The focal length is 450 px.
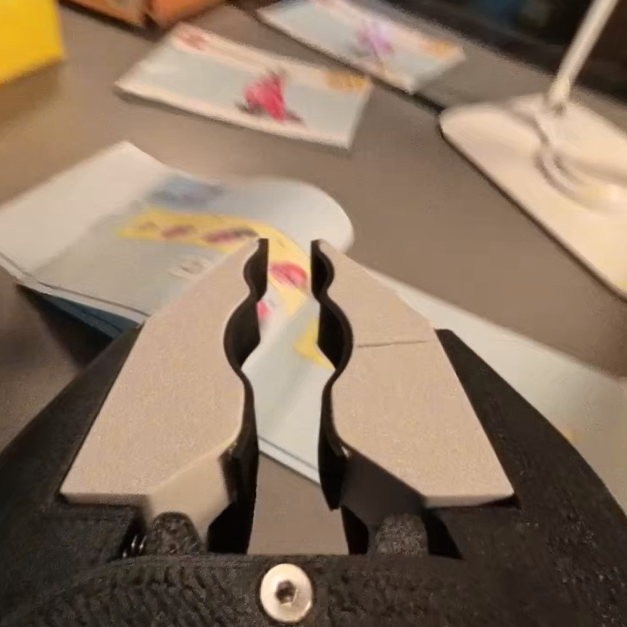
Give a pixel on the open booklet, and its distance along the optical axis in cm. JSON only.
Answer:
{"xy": [127, 230], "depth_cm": 25.4}

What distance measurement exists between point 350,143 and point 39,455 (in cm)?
33.5

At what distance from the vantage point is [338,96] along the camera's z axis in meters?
0.393

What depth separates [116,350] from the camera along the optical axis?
89 mm

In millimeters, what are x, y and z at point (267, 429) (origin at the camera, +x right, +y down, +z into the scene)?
(-22, 52, 209)

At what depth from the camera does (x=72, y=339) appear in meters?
0.220

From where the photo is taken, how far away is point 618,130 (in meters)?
0.424

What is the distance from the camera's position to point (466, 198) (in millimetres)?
332

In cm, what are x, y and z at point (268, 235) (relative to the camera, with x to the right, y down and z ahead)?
(-2.4, -4.3, 23.3)

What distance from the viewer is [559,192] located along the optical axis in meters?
0.346

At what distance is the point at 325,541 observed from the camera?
0.615 ft

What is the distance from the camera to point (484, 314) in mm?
268

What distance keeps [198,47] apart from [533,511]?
0.461 m
